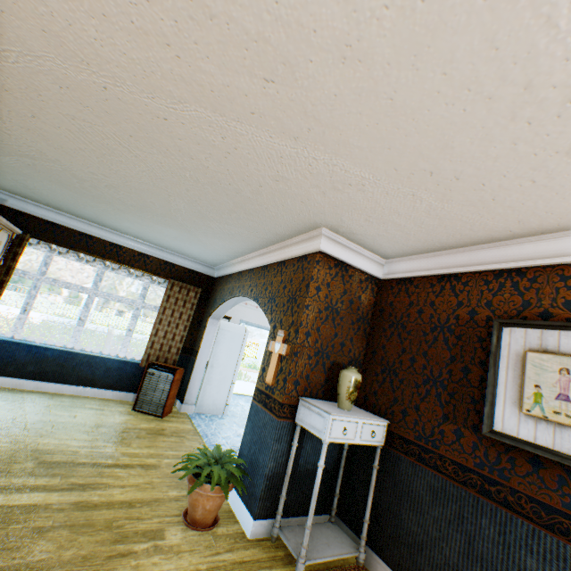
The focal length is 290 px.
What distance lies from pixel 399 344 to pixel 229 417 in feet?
15.5

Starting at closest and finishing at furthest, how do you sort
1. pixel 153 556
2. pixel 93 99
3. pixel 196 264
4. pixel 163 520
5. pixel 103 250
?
pixel 93 99 → pixel 153 556 → pixel 163 520 → pixel 103 250 → pixel 196 264

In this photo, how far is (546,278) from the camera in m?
2.29

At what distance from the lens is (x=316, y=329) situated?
10.7 feet

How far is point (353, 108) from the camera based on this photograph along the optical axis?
1597mm

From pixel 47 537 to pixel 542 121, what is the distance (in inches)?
166

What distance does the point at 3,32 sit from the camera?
1689mm

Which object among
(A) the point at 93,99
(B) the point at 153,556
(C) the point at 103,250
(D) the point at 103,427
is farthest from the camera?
(C) the point at 103,250

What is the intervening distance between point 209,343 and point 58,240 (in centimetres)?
349

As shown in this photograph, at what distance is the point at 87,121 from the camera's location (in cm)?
235

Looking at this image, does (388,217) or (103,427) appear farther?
(103,427)

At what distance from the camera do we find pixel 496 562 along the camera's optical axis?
2.02 meters

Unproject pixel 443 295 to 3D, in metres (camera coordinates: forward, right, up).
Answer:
(2.98, 1.65, -0.11)

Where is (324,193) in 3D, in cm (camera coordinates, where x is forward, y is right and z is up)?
(251, 34, 81)

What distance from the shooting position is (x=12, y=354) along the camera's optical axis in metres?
4.98

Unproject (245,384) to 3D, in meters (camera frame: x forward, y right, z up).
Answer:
(11.05, -1.54, -3.85)

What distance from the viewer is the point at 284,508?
296 centimetres

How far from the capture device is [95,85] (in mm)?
1923

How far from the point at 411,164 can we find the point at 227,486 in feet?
10.3

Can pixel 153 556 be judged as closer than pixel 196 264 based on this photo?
Yes

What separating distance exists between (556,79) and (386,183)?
3.37 feet

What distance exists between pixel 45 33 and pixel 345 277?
315cm

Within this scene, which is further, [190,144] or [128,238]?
[128,238]
